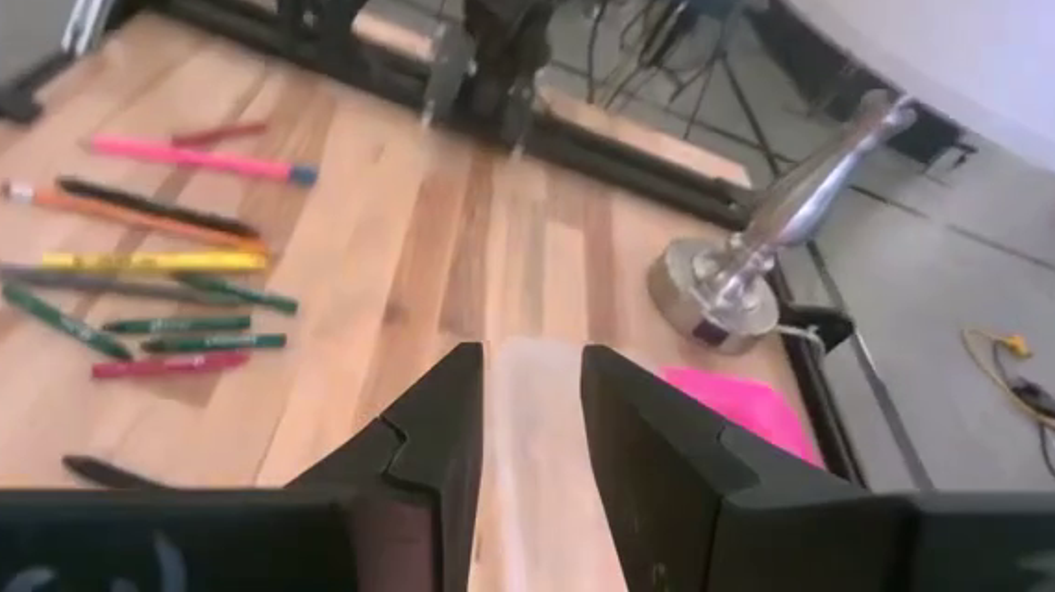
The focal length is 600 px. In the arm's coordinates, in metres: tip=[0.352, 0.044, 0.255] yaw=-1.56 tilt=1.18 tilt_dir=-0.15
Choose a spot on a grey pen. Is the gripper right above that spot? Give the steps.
Grey pen: pixel (34, 276)
Spot straight below the gripper: below the picture
Offset right in the picture ≈ -0.201 m
Offset up in the picture ≈ 0.192 m
Picture right, in the arm's axes = (cos(yaw), sin(yaw)) = (cos(-1.56), sin(-1.56)) = (0.011, -1.000)
Picture up, in the arm's axes = (-sin(yaw), cos(yaw)) = (1.000, 0.011)
Move = offset right * picture right + offset up * picture up = -0.201 * (0.011, -1.000) + 0.192 * (1.000, 0.011) = (0.190, 0.203) m
New position = tip + move = (0.352, 0.044) + (0.190, 0.203) = (0.542, 0.247) m
Distance to move = sqrt(0.190^2 + 0.203^2) = 0.278 m
Lined up (within 0.02 m)? 0.278 >= 0.02, so no
